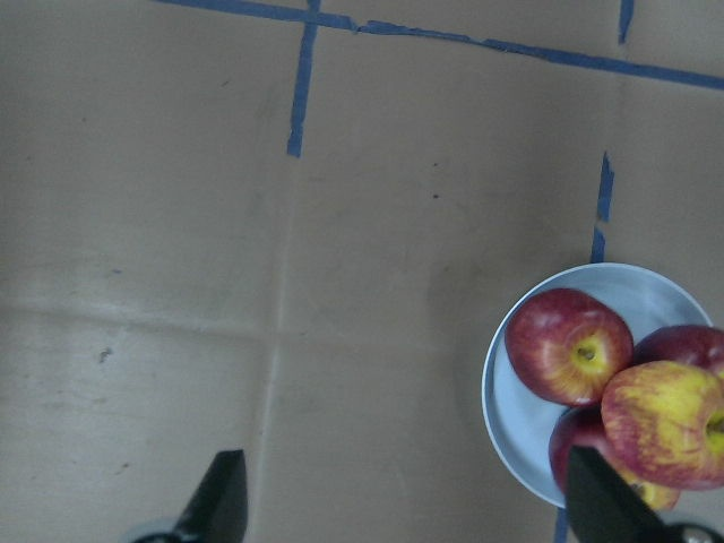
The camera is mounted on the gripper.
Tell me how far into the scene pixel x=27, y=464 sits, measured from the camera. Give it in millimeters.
about 379 millimeters
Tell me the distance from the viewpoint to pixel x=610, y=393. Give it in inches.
about 12.3 inches
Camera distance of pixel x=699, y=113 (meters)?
about 0.396 meters
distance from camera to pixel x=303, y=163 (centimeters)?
about 38.4 centimeters
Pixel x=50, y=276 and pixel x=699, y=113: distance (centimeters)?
about 49.6 centimeters
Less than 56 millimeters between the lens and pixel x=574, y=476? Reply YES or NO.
NO
